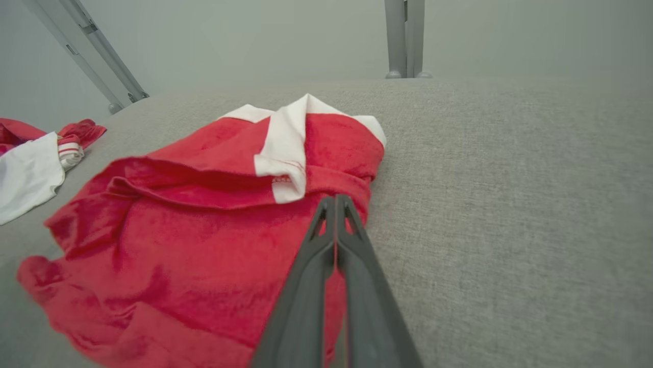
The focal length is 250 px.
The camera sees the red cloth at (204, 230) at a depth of 126 mm.
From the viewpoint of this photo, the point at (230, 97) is 358 mm away.
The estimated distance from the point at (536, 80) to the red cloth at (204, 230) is 310 mm.
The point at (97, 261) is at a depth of 117 mm.
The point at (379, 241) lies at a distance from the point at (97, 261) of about 144 mm.
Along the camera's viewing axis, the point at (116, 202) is 134 mm out.
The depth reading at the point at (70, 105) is 810 mm.
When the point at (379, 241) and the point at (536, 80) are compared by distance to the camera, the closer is the point at (379, 241).
